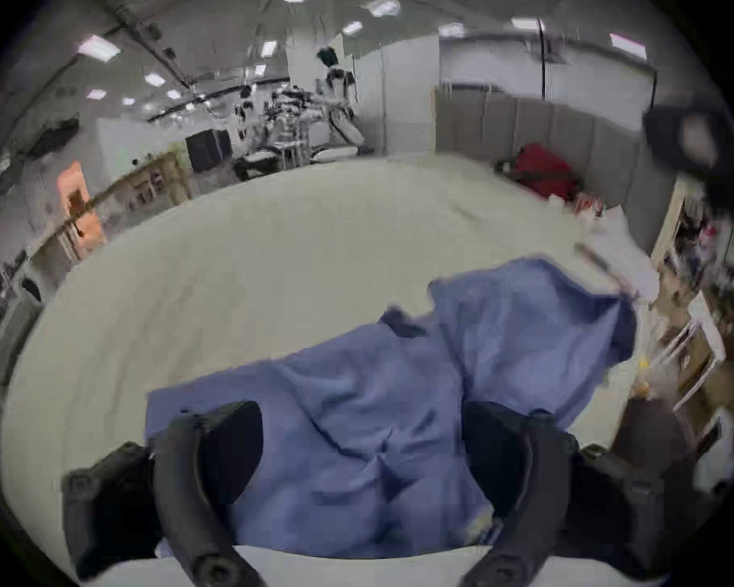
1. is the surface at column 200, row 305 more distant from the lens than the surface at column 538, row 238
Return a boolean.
False
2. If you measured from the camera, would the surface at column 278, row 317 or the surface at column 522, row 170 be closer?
The surface at column 278, row 317
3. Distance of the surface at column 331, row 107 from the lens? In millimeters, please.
1838 mm
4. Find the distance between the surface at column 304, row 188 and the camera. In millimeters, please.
474 mm
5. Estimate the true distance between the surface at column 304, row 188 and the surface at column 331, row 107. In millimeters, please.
2170 mm
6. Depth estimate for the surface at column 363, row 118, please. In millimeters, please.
2901 mm
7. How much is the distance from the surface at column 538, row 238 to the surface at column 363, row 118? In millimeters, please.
3694 mm
